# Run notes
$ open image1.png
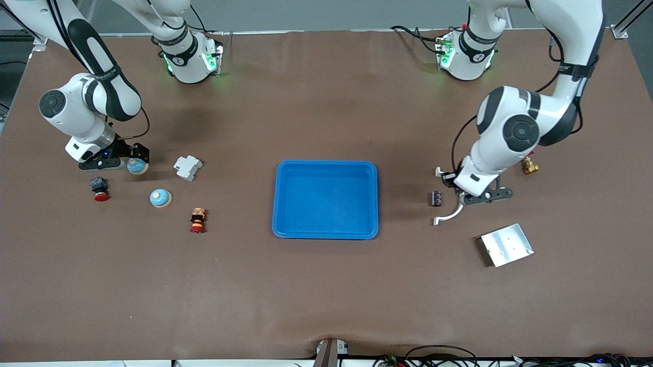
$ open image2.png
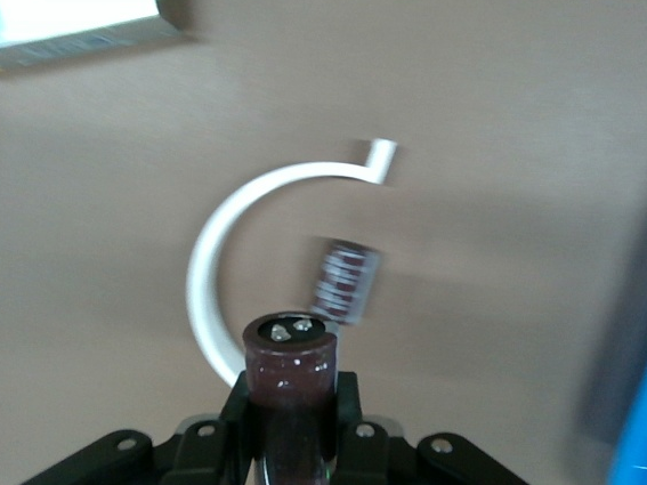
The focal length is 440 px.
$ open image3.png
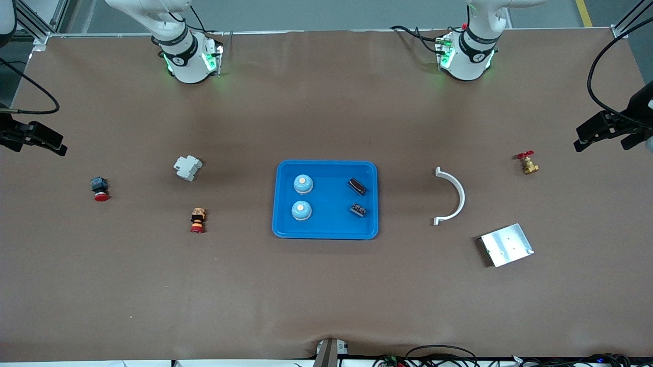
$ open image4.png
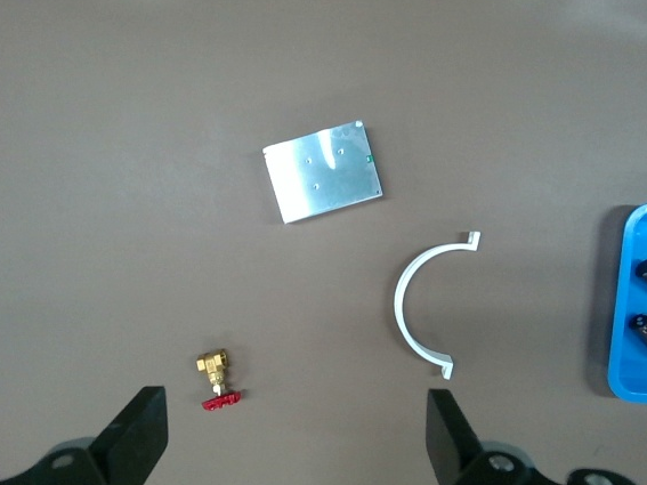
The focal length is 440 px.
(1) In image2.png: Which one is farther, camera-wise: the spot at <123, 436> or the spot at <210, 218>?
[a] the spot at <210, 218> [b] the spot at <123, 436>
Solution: a
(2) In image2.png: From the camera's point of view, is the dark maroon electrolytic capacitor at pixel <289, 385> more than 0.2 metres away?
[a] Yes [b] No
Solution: b
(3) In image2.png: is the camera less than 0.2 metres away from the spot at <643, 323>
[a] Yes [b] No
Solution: b
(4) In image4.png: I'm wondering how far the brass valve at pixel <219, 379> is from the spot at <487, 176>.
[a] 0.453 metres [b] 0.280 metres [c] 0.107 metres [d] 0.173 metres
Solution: a
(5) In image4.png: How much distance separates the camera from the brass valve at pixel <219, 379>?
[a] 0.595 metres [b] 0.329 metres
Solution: a
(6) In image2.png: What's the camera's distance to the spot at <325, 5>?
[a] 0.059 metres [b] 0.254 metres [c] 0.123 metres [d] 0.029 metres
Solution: b
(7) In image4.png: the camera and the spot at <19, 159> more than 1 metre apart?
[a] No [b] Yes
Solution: a
